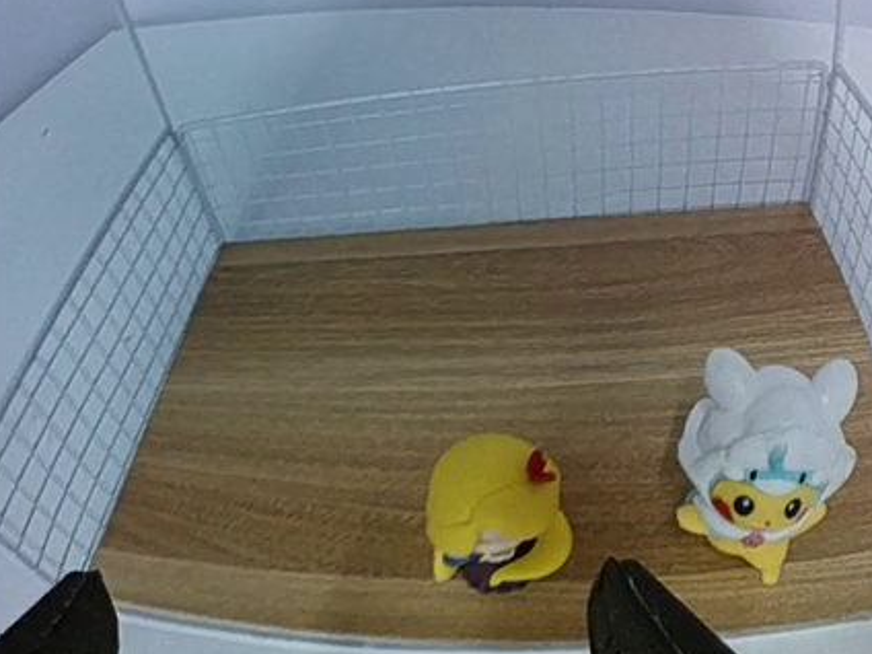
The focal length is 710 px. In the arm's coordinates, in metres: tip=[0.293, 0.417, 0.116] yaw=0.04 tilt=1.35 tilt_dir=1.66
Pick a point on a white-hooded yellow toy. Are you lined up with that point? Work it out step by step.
White-hooded yellow toy: pixel (766, 465)
Where the gripper would land, going straight down: below the image
Gap right in the image: about 0.089 m
Gap up in the image: about 0.037 m
Image right, in the arm's axes = (cos(yaw), sin(yaw)) = (cos(0.04), sin(0.04)) = (0.999, 0.040)
Image up, in the arm's axes = (-sin(yaw), cos(yaw)) = (-0.040, 0.999)
Move = gap right * image right + gap up * image up = 0.089 * (0.999, 0.040) + 0.037 * (-0.040, 0.999) = (0.087, 0.041) m
Target = tip + move = (0.293, 0.417) + (0.087, 0.041) = (0.380, 0.458) m
Length of the move = sqrt(0.087^2 + 0.041^2) = 0.096 m
Lined up (within 0.02 m)? 0.096 >= 0.02, so no
